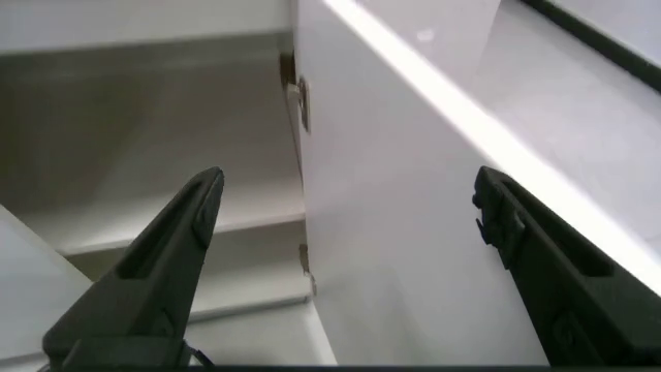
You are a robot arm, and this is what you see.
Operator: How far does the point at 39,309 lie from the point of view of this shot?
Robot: Approx. 57.3cm.
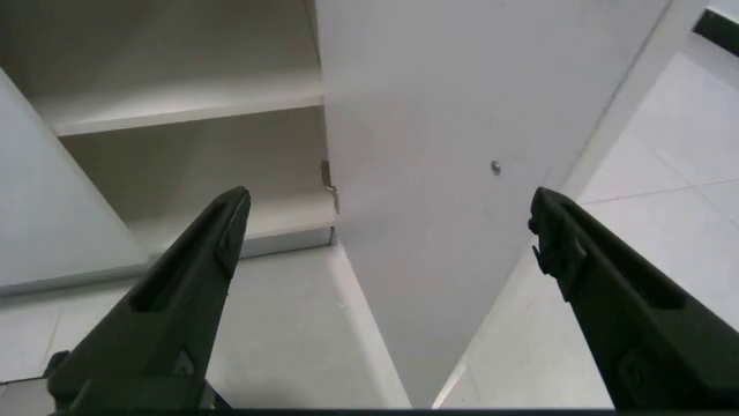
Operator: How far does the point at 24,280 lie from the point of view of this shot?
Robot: Approx. 69.4cm.
